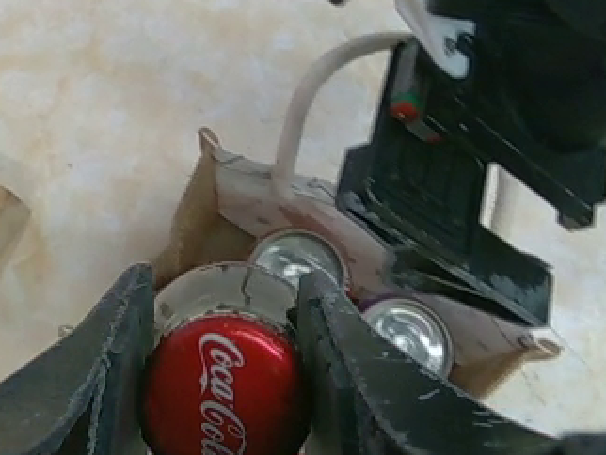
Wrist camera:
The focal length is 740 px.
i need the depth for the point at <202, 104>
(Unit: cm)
55.6

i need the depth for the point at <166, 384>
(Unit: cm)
8.9

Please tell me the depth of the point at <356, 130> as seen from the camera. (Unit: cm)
55.9

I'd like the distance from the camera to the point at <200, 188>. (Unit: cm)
40.4

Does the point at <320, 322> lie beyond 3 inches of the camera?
yes

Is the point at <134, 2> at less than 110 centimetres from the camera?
yes

